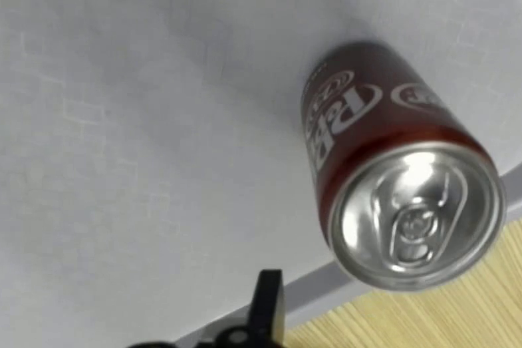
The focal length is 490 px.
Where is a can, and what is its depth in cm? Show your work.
Position in the image: (411, 201)
Opposite edges: (321, 229), (452, 114)
Apparent size = sqrt((452 - 321)^2 + (229 - 114)^2) = 174 px
Actual size ≈ 5.2 cm
Distance = focal length * actual size / apparent size = 490 * 5.2 / 174 = 14.6 cm
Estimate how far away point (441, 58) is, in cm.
22.6
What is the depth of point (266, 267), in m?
0.28
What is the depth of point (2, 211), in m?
0.24
